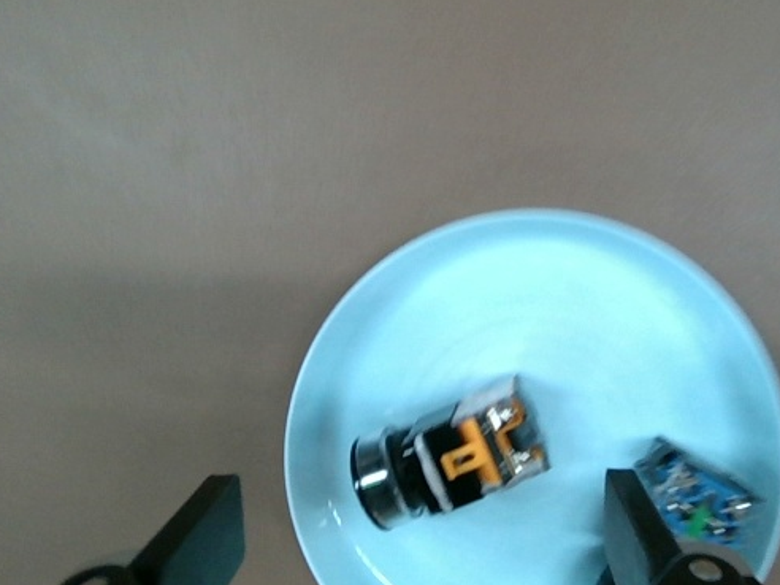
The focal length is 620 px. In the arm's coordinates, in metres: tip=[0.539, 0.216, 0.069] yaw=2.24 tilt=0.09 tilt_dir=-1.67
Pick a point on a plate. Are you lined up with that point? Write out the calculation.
Plate: at (628, 347)
Going straight down, the gripper lands at: (445, 433)
Error right in the image ≈ 0.067 m
Error up in the image ≈ 0.022 m
Image right, in the arm's axes = (cos(yaw), sin(yaw)) = (cos(2.24), sin(2.24)) = (-0.620, 0.784)
Image up, in the arm's axes = (-sin(yaw), cos(yaw)) = (-0.784, -0.620)
Move = error right × image right + error up × image up = 0.067 × (-0.620, 0.784) + 0.022 × (-0.784, -0.620) = (-0.059, 0.039) m
New position = tip + move = (0.539, 0.216) + (-0.059, 0.039) = (0.480, 0.255) m
Length of the move = √((-0.059)² + 0.039²) = 0.071 m
Lined up (within 0.02 m)? 0.071 ≥ 0.02, so no
